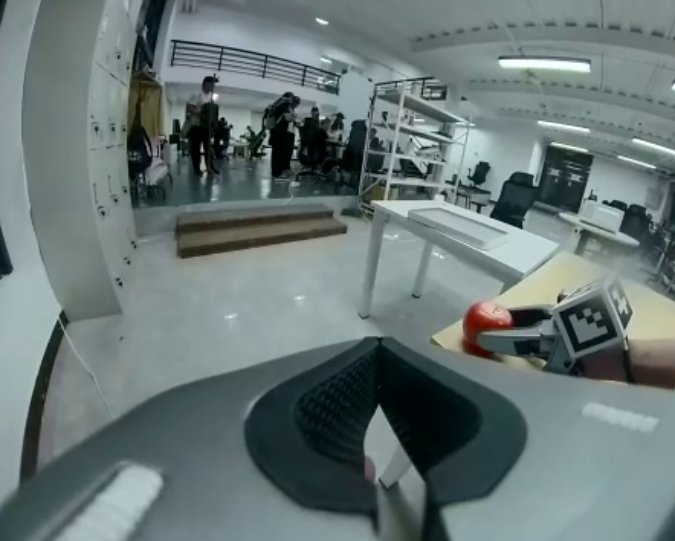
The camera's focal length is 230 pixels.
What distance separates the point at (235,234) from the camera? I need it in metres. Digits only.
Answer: 2.153
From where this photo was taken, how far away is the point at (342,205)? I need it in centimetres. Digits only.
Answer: 333.8
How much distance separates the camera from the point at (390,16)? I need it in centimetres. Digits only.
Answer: 178.4
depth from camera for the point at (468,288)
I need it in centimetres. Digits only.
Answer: 187.7
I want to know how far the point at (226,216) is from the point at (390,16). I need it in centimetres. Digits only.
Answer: 318.6
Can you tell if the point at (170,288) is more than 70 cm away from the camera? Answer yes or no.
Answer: Yes.
